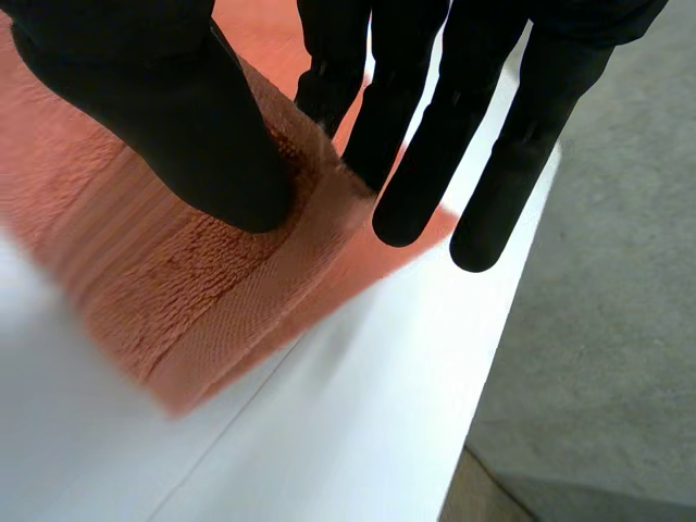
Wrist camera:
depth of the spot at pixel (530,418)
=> 104.3 centimeters or so.
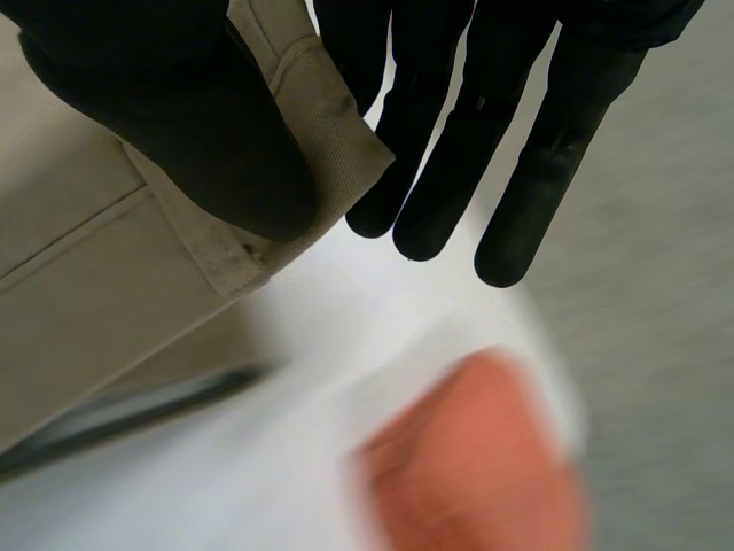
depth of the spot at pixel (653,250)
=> 54.9 centimeters or so.
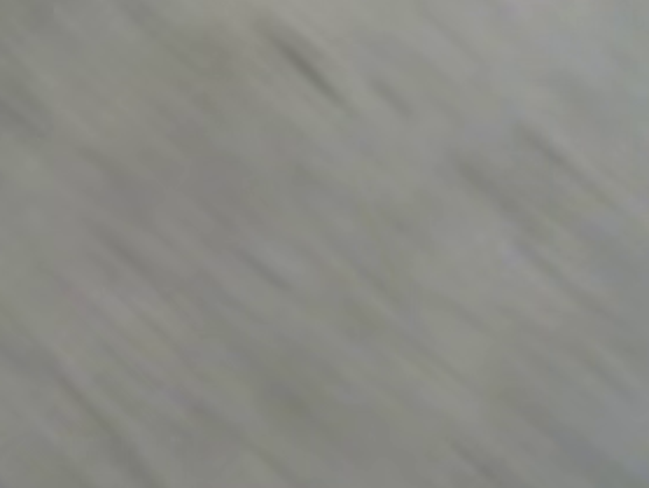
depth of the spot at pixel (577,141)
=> 67.3 centimeters or so.
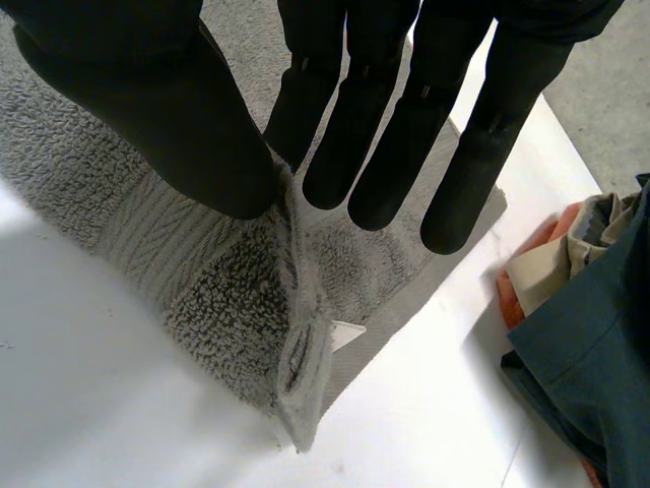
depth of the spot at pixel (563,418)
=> 24.2 centimeters or so.
